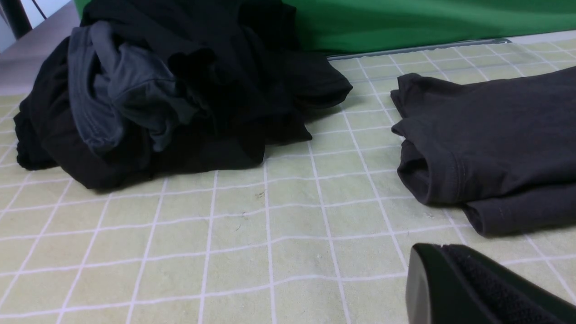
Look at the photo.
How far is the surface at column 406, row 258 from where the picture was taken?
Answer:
Looks like 29.1 cm.
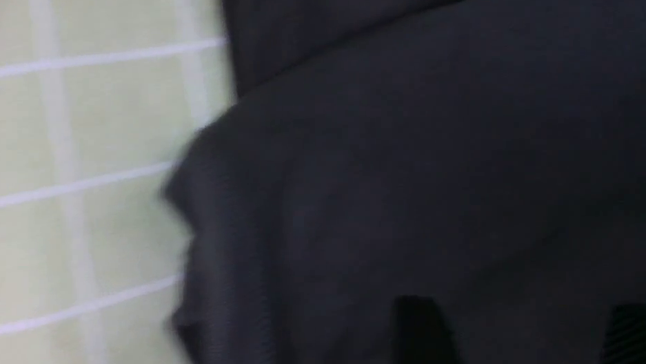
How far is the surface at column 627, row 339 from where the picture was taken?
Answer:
Looks like 11.4 cm.
